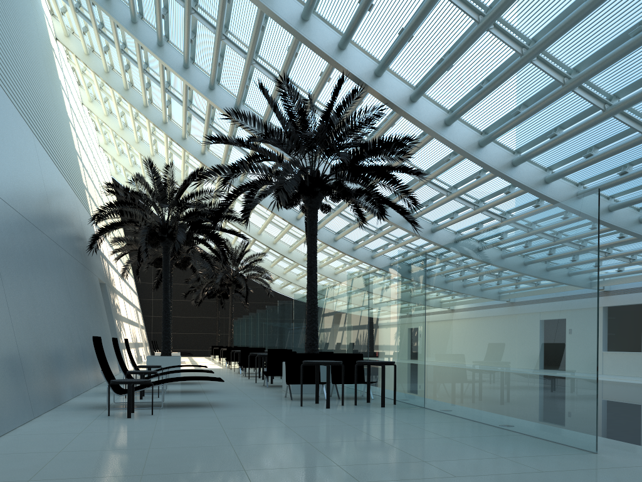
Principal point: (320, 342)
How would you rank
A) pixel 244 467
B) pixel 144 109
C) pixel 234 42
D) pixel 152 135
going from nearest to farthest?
pixel 244 467 → pixel 234 42 → pixel 144 109 → pixel 152 135

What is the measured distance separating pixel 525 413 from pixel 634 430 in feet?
6.31

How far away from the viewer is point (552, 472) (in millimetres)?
4608

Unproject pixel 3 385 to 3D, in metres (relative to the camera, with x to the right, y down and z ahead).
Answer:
(-3.79, 0.50, 6.52)

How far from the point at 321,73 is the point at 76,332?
27.7 ft

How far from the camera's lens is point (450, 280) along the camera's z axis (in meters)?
8.41

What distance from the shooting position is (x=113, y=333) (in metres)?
20.2

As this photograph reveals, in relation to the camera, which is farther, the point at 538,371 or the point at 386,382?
the point at 386,382

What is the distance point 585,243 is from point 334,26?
29.1 feet

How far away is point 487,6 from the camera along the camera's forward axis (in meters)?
9.41

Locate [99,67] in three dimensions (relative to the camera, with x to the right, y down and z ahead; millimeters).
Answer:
(-8902, -11049, 21955)

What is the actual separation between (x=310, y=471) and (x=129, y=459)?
5.59ft

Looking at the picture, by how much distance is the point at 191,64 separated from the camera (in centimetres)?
1694

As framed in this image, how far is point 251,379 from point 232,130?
899 cm

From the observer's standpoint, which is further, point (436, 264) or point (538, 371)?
point (436, 264)

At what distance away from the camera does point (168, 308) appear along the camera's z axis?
16979 millimetres

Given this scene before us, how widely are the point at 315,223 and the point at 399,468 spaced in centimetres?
845

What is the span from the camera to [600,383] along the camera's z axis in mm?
16758

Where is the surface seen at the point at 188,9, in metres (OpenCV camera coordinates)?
(-3.38, -8.47, 13.92)

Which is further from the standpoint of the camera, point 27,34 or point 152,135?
point 152,135

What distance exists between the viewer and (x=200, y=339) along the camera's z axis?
1627 inches

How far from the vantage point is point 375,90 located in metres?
12.0

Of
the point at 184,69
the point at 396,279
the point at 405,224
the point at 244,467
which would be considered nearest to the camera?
the point at 244,467
